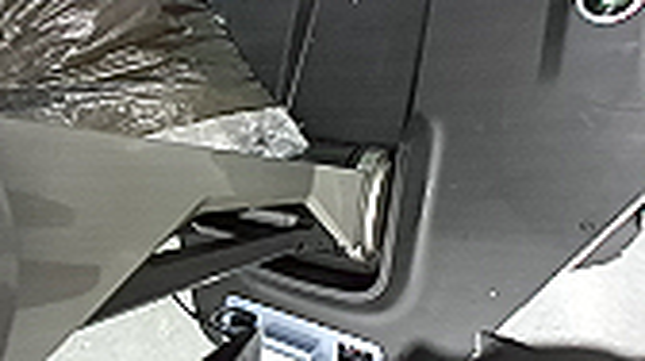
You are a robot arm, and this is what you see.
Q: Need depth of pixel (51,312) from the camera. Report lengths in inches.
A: 4.0 inches
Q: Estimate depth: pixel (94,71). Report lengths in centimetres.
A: 25.8 centimetres
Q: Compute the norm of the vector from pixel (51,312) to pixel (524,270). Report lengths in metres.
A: 0.381 metres
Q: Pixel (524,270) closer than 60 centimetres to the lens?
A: yep
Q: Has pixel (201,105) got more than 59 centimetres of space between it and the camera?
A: nope
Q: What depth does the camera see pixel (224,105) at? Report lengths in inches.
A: 11.3 inches
